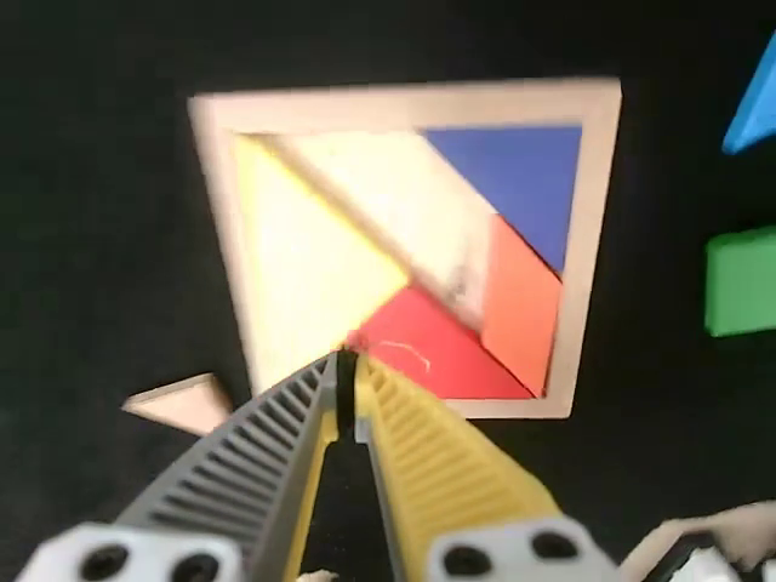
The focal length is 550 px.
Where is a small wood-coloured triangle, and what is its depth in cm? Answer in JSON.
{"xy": [182, 400], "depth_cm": 21.9}
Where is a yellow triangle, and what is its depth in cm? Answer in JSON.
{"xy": [302, 267], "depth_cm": 19.4}
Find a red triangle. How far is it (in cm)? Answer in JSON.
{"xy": [426, 357], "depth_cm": 20.8}
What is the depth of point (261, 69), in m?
0.163
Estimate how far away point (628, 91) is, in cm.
16.4
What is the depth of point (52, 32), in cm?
15.8
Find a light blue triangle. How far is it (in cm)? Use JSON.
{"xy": [754, 109], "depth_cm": 16.5}
